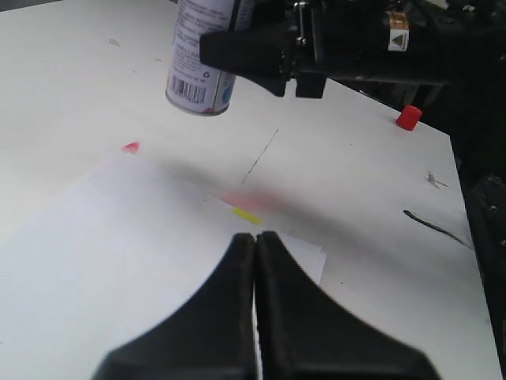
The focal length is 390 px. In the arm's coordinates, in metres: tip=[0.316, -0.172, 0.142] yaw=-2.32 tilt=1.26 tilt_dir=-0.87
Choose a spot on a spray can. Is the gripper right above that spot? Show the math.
Spray can: pixel (198, 71)
Going straight down, the gripper lands: below the image
Offset right in the image ≈ -0.029 m
Offset up in the image ≈ 0.186 m
Image right, in the arm's axes = (cos(yaw), sin(yaw)) = (cos(-2.32), sin(-2.32)) = (-0.681, -0.732)
Image up, in the arm's axes = (-sin(yaw), cos(yaw)) = (0.732, -0.681)
Move = offset right · image right + offset up · image up = -0.029 · (-0.681, -0.732) + 0.186 · (0.732, -0.681) = (0.156, -0.105) m
New position = tip + move = (0.316, -0.172) + (0.156, -0.105) = (0.472, -0.277) m
Distance to move = √(0.156² + (-0.105)²) = 0.188 m
Lined up (within 0.02 m)? 0.188 ≥ 0.02, so no
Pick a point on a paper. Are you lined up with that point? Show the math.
Paper: pixel (103, 261)
Going straight down, the gripper lands: below the image
Offset right in the image ≈ -0.054 m
Offset up in the image ≈ 0.110 m
Image right, in the arm's axes = (cos(yaw), sin(yaw)) = (cos(-2.32), sin(-2.32)) = (-0.681, -0.732)
Image up, in the arm's axes = (-sin(yaw), cos(yaw)) = (0.732, -0.681)
Move = offset right · image right + offset up · image up = -0.054 · (-0.681, -0.732) + 0.110 · (0.732, -0.681) = (0.117, -0.035) m
New position = tip + move = (0.316, -0.172) + (0.117, -0.035) = (0.433, -0.207) m
Distance to move = √(0.117² + (-0.035)²) = 0.122 m
Lined up (within 0.02 m)? 0.122 ≥ 0.02, so no
